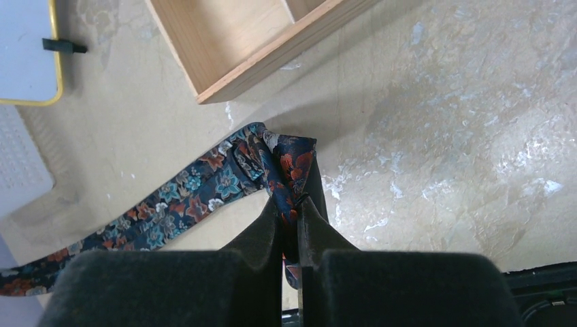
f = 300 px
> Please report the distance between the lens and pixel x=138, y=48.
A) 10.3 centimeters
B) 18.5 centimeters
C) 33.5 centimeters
C) 33.5 centimeters
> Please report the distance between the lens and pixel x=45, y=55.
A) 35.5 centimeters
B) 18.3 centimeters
A) 35.5 centimeters
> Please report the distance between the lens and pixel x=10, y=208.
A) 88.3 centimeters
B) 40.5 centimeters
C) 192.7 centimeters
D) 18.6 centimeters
B) 40.5 centimeters
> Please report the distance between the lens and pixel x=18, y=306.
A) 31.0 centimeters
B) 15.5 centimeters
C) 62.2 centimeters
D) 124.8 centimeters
C) 62.2 centimeters
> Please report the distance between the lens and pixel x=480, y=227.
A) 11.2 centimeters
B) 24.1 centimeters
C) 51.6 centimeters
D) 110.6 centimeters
B) 24.1 centimeters
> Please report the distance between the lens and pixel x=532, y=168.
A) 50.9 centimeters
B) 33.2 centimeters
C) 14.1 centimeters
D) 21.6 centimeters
D) 21.6 centimeters
